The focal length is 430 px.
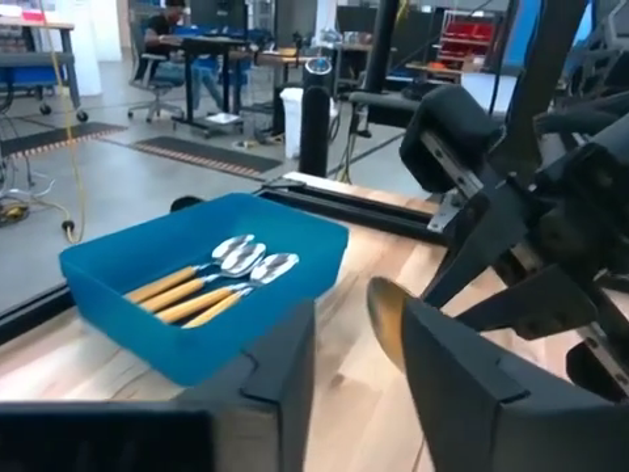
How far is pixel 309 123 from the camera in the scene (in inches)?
76.36

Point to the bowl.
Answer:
(387, 325)

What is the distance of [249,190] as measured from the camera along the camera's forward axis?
10.430ft

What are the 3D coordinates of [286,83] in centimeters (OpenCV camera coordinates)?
(-31.3, -170.4, 475.1)

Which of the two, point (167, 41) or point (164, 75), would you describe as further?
point (164, 75)

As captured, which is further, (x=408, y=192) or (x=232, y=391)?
(x=408, y=192)

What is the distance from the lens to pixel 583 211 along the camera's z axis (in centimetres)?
19.0

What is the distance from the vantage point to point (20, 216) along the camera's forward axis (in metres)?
2.529

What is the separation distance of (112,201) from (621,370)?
303.8 centimetres

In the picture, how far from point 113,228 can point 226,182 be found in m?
1.012

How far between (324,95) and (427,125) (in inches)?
68.62

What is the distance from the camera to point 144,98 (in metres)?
5.259

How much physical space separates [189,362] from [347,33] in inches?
231.65

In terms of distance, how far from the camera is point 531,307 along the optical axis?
0.189m

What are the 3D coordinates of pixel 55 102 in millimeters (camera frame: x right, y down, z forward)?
(-2878, -1480, 4735)

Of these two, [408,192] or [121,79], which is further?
[121,79]

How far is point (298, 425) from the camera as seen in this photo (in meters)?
0.071

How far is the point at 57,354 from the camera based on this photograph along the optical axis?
371mm
